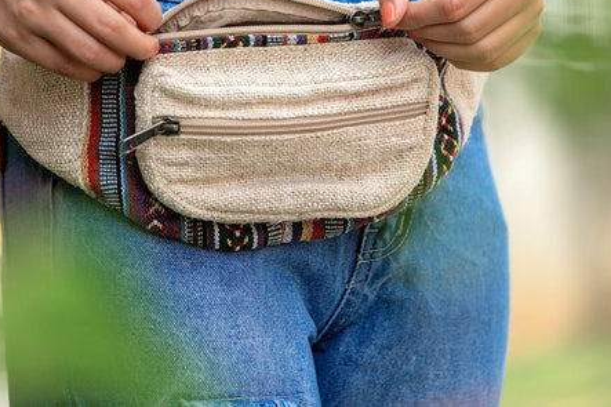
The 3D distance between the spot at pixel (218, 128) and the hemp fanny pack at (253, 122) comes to 2.4 cm.
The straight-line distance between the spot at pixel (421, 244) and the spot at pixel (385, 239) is 3.4 cm.
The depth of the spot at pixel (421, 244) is 109.6 cm.
